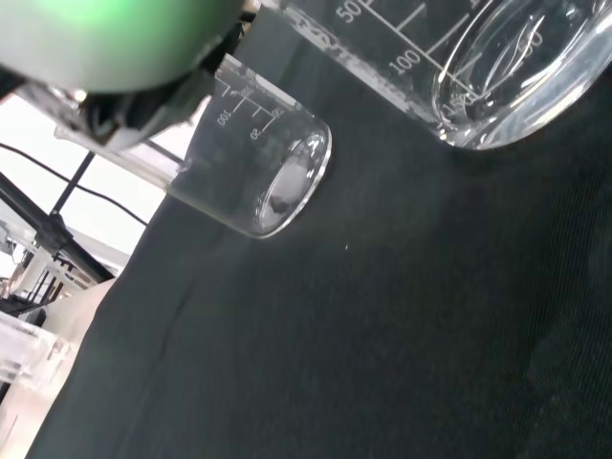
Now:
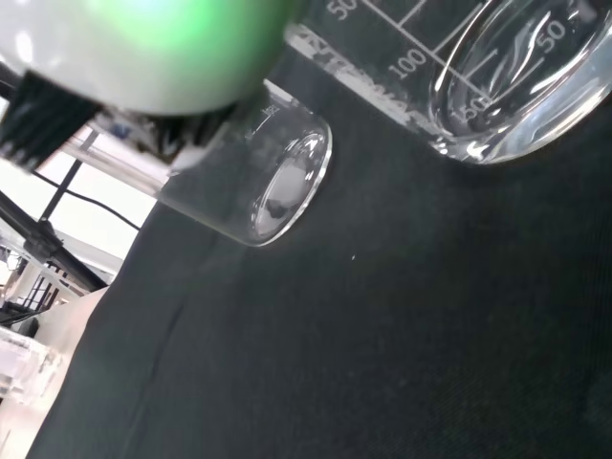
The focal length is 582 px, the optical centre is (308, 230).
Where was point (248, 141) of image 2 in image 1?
[253, 140]
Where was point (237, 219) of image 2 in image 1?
[243, 212]
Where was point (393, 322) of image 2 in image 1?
[378, 303]
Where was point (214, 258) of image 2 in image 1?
[220, 250]
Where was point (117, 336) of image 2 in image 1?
[125, 323]
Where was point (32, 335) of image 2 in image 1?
[40, 324]
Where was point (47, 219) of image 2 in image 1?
[58, 212]
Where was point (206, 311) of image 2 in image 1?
[211, 298]
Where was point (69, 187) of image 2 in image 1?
[79, 182]
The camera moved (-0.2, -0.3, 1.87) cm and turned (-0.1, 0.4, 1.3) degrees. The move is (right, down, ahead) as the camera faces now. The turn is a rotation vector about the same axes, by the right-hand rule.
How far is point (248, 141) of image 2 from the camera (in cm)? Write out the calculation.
In image 1: (253, 140)
Lens distortion: small
Without the rotation = (253, 140) rotated by (0.1, -0.4, -1.3) degrees = (247, 140)
Disparity in x = 247 - 248 = -1 px, too small to triangulate
Estimated depth ~ 22.3 cm
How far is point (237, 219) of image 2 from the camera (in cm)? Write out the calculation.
In image 1: (243, 212)
Lens distortion: small
Without the rotation = (243, 212) rotated by (0.1, -0.4, -1.3) degrees = (238, 212)
Disparity in y = 212 - 219 = -7 px, too small to triangulate
Estimated depth ~ 23.2 cm
